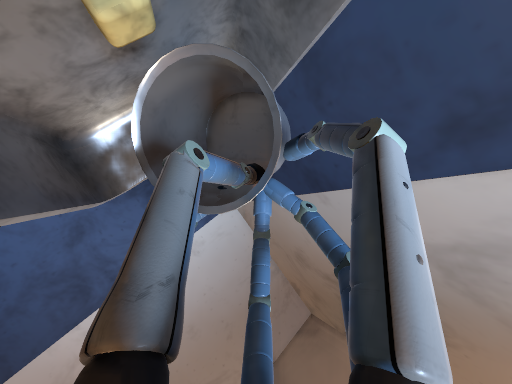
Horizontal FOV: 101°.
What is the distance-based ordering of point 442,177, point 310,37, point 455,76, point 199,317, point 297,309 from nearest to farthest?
1. point 310,37
2. point 455,76
3. point 442,177
4. point 199,317
5. point 297,309

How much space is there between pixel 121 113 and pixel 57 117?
49 mm

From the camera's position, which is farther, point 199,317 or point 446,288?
point 199,317

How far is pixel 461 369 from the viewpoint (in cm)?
101.5

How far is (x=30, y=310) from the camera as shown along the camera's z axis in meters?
1.46

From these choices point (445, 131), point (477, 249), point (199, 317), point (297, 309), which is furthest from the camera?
point (297, 309)

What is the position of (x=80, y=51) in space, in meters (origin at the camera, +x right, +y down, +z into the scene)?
(-0.091, -0.073, 0.108)

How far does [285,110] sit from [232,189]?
777 mm

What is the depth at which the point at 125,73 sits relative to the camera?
14.4 cm

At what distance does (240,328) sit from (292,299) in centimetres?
64.6

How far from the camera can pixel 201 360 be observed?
6.222 ft

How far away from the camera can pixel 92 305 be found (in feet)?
5.26

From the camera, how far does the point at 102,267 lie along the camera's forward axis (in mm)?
1650

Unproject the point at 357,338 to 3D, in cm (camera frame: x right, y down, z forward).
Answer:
(1.8, 2.7, 3.8)

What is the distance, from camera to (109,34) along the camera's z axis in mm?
90

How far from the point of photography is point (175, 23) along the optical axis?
131 millimetres

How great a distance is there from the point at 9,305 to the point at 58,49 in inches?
86.98

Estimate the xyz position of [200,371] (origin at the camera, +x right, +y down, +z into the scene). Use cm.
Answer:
(-49.8, 161.1, 188.5)

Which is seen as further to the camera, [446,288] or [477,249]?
[446,288]

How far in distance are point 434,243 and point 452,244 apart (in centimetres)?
5.0

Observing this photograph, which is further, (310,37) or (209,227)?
(209,227)

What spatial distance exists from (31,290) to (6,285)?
0.14 metres

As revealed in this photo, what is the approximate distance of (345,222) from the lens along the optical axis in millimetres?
1002
